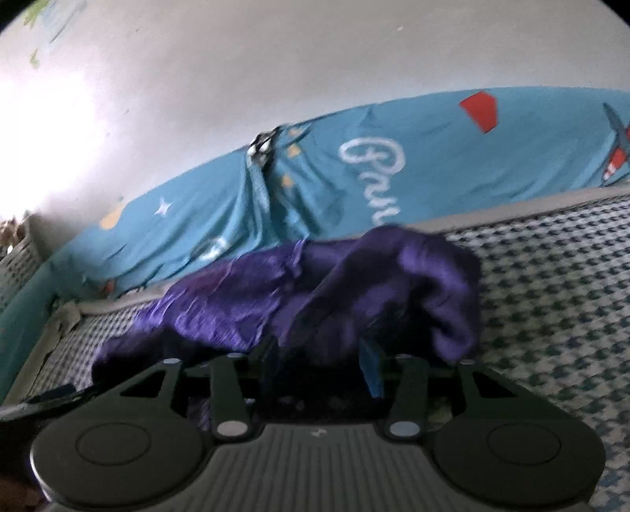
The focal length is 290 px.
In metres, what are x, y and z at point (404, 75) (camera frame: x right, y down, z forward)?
(0.138, -0.314, 0.374)

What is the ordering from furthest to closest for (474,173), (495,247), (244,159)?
(244,159), (474,173), (495,247)

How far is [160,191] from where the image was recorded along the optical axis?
0.47m

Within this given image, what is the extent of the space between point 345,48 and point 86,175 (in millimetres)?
632

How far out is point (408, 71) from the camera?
0.37 m

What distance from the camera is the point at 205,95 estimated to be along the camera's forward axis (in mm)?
418

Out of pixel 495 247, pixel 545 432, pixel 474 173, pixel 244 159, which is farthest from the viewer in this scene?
pixel 244 159

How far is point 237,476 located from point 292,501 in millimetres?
11

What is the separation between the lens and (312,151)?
1.259 feet

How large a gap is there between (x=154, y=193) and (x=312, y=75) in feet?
1.15

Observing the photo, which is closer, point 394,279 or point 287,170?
point 394,279

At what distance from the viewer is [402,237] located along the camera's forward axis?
21.7 centimetres

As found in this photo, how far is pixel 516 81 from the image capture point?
335mm

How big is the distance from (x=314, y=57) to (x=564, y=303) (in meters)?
0.47

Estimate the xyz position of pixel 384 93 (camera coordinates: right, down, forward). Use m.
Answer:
(0.106, -0.287, 0.397)

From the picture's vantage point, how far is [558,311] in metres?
0.21

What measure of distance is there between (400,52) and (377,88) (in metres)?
0.08

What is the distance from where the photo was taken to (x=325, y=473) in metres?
0.04

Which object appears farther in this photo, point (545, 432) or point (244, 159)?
point (244, 159)

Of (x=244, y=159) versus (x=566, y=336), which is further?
(x=244, y=159)

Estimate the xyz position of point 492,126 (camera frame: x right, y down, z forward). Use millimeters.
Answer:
(242, -204, 318)

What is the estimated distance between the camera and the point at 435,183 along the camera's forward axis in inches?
14.30

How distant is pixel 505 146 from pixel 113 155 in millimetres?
731
